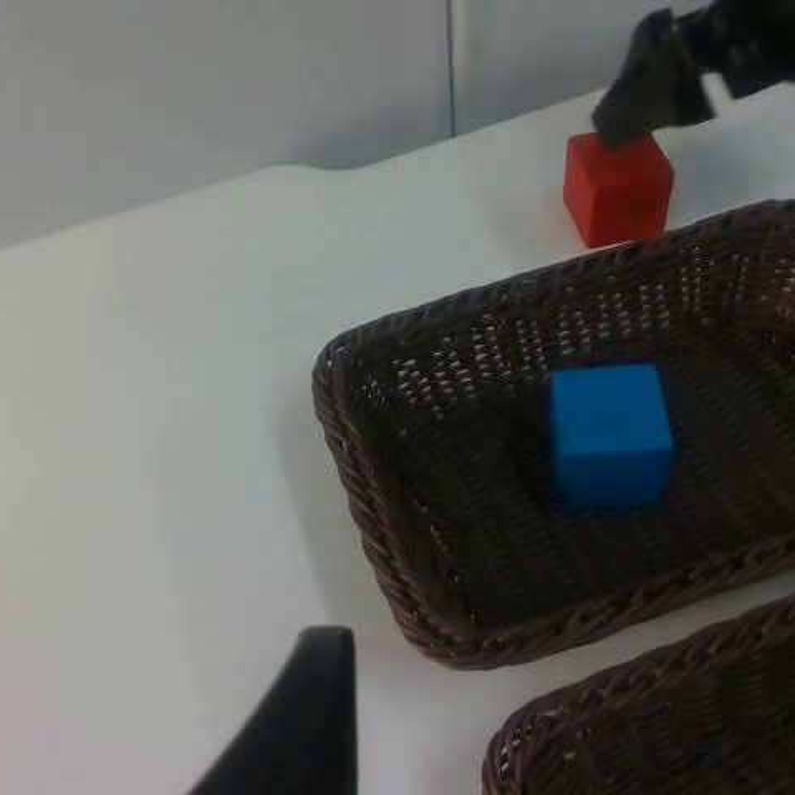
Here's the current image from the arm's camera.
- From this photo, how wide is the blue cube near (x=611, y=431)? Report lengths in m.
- It measures about 0.052m.
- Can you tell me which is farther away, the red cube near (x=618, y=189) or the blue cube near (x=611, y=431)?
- The red cube, it's more distant.
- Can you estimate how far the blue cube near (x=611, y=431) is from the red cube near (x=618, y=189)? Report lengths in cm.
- About 19.2cm, straight-line.
